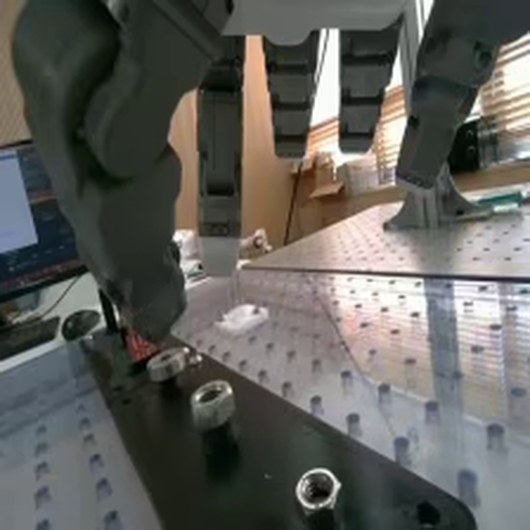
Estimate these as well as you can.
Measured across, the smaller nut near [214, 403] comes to 1.8 cm.
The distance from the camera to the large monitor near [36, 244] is 90.1 cm.
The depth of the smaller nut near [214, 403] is 14.0 cm.
